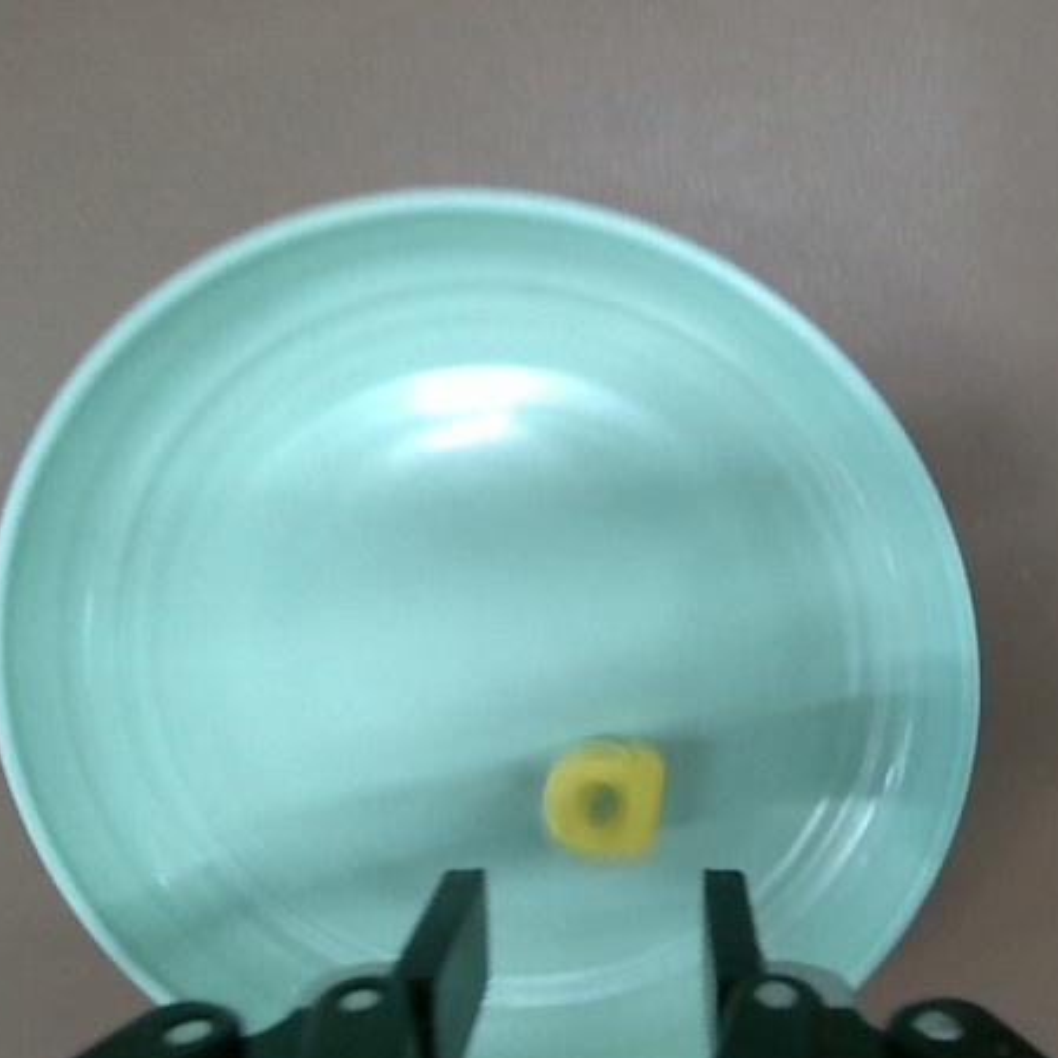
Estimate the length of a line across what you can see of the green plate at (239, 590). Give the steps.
Real span ≈ 19.5 cm
Edges: (26, 450), (948, 847)
Span in the image = √((948 - 26)² + (847 - 450)²) = 1004 px
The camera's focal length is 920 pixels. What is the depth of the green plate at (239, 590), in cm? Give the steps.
Distance = focal length · real span / span in the image = 920 · 19.5 / 1004 = 17.9 cm
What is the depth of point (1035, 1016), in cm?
22.3
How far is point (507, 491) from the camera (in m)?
0.188
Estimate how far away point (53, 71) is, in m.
0.179
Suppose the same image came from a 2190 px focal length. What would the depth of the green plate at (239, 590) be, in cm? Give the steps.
Distance = focal length · real span / span in the image = 2190 · 19.5 / 1004 = 42.5 cm
